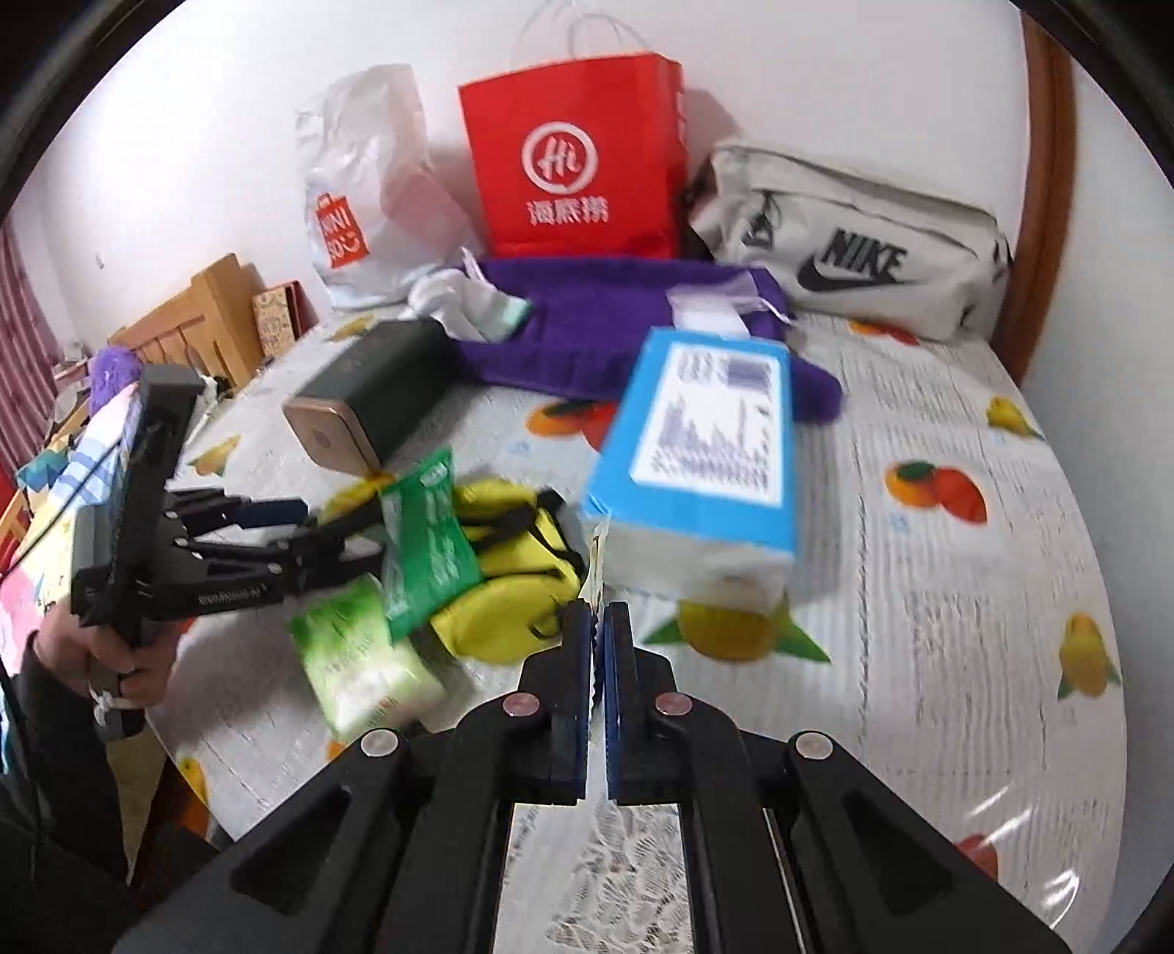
Question: Suppose the picture is mirrored left-to-right. Is the blue-and-white soft tissue pack then to the left or right of the green wipes packet @ (368, 684)?
Answer: left

Question: In a pixel editor, which arrow, left or right, would you hold to drag a marker placed on the green wipes packet @ (368, 684) over to the blue-and-white soft tissue pack?
Answer: right

